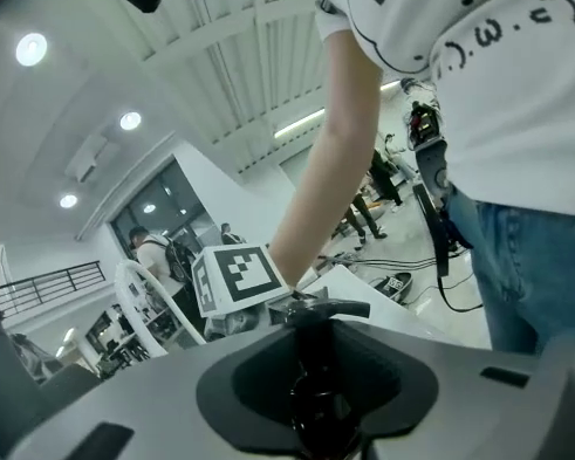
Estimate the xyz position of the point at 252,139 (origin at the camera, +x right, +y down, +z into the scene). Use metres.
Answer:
(-0.767, -1.890, 3.524)

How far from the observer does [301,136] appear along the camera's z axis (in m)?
4.89

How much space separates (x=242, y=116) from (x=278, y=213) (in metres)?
2.71

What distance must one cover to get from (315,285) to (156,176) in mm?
6015

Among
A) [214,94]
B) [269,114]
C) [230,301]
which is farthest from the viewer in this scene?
[269,114]

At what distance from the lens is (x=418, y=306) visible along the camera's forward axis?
0.97 meters

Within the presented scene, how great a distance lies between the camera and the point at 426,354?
1.78 inches

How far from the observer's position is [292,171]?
16.403 feet

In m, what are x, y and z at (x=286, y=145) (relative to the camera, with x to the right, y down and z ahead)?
(-0.074, -2.441, 4.882)

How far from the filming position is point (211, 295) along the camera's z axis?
145mm

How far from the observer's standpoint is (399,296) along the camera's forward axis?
111.6 cm

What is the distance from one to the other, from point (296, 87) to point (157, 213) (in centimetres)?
488.6

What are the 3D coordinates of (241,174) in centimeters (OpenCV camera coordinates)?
(-126.9, -151.1, 477.0)

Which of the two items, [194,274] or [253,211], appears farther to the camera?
[253,211]

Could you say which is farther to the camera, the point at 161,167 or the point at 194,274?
the point at 161,167

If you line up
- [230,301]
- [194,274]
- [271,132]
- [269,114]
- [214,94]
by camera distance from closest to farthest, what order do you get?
1. [230,301]
2. [194,274]
3. [214,94]
4. [269,114]
5. [271,132]

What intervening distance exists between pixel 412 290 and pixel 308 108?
3901 mm

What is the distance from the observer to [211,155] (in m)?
2.77

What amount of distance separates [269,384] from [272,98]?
3400 mm

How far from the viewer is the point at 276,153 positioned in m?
4.87

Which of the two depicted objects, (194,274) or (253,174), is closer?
(194,274)

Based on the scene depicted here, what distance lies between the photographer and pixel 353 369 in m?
0.07

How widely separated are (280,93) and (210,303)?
3.35 m
